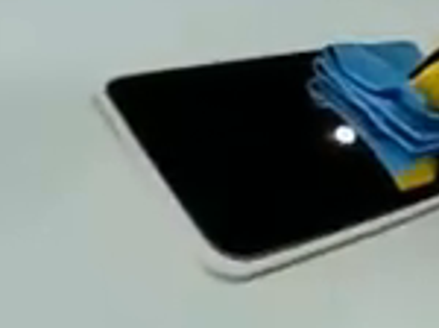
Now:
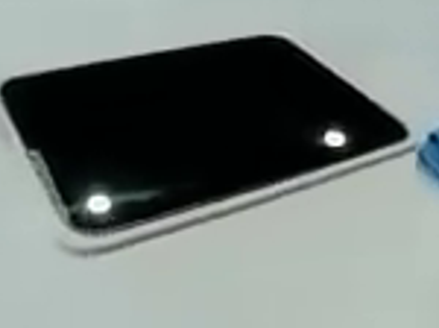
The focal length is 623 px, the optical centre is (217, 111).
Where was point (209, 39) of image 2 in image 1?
[295, 45]
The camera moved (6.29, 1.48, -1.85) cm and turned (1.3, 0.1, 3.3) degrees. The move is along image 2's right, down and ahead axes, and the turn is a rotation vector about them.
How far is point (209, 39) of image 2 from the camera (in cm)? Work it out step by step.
Match in image 1: (295, 45)
Lens distortion: small
Corrected for the turn = (295, 45) rotated by (-1.3, -0.1, -3.3) degrees = (290, 55)
Disparity in x = 290 - 209 = 81 px
Pixels from centre = 290 - 217 = 73 px
Depth = (focal length * move right - pixels from centre * move ahead) / disparity = (623 * 6.29 - 73 * (-1.85)) / 81 = (3918.67 - (-135.05)) / 81 = 4053.72 / 81 = 50.0 cm
